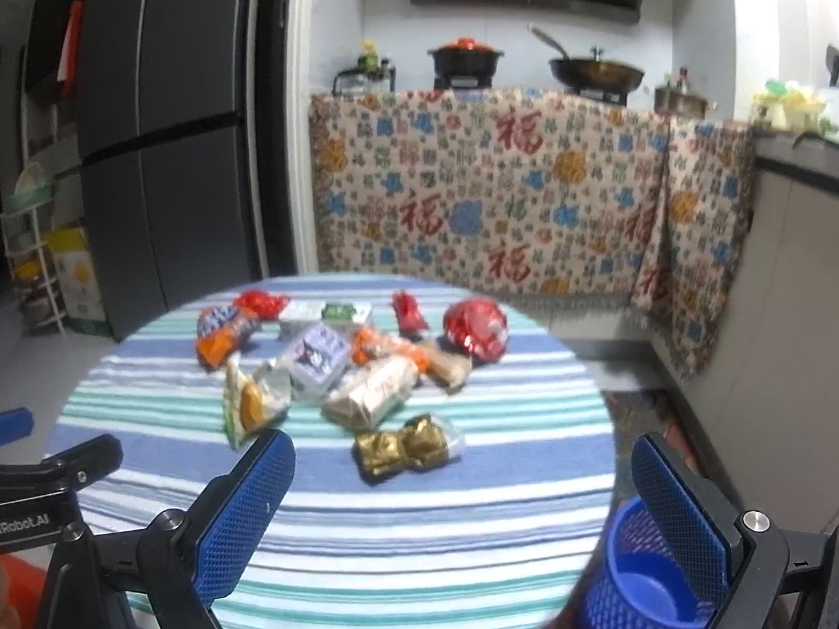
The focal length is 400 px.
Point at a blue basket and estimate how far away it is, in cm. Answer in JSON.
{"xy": [639, 610], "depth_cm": 36.9}
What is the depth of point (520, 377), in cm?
45.1
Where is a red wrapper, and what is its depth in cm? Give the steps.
Position in the image: (476, 325)
Edge pixels: (443, 329), (507, 329)
Size in the image = 507 - 443 = 64 px
Physical size: about 8.2 cm
Distance from the camera = focal length * physical size / size in the image = 400 * 8.2 / 64 = 51.2 cm
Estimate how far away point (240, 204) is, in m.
0.997
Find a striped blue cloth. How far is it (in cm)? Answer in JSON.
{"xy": [371, 598], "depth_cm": 21.8}
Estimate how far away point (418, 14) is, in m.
1.229
